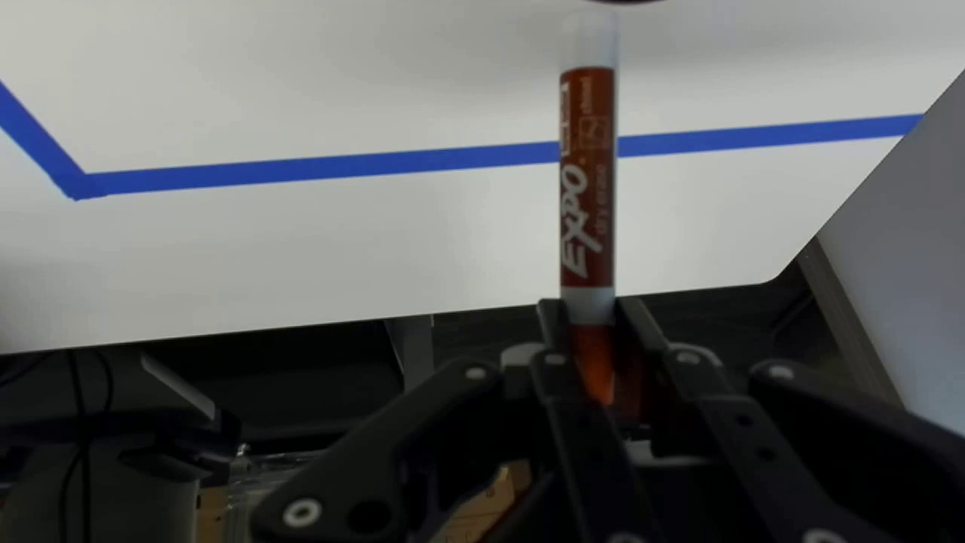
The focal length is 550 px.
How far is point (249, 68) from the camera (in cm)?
32.0
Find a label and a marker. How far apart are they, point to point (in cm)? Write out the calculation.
Label: pixel (588, 96), depth ≈ 15.8 cm
Marker: pixel (591, 27), depth ≈ 15.5 cm
Gap across the image ≈ 1.8 cm
Depth gap = 15.8 − 15.5 = 0.3 cm
Straight-line distance = √(gap across the image² + depth gap²) = √(1.8² + 0.3²) = 1.8 cm
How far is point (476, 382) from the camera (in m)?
0.12
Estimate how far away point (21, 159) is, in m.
0.36
